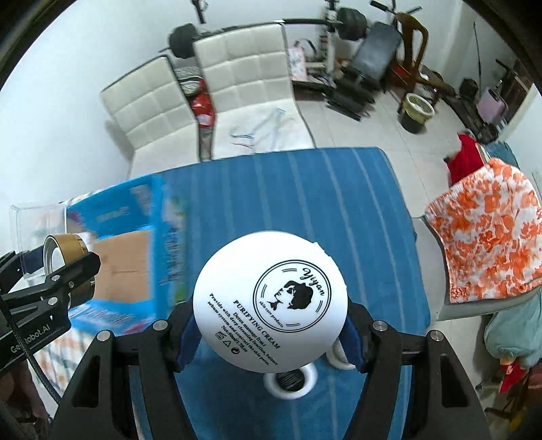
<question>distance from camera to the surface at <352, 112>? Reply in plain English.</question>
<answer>I'd say 51.5 inches.</answer>
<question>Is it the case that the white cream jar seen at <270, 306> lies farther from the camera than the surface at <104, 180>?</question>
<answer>No.</answer>
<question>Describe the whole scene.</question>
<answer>A black gripper holds up a round white item with printed text above a table covered in striped blue cloth. An open box sits on the left of the table, and pale padded chairs stand at the far side. Exercise equipment and other household things are on the tiled floor beyond.</answer>
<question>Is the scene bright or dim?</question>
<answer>The scene is bright, with the floor and the pale chairs looking almost washed out.</answer>
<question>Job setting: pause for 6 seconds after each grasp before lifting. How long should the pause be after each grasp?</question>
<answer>The pause should be 6 seconds.</answer>
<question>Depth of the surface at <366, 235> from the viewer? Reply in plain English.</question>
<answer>Approximately 12.9 inches.</answer>
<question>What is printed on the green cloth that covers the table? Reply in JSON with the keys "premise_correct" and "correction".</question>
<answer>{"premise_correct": false, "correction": "The cloth covering the table is blue with thin stripes, not green."}</answer>
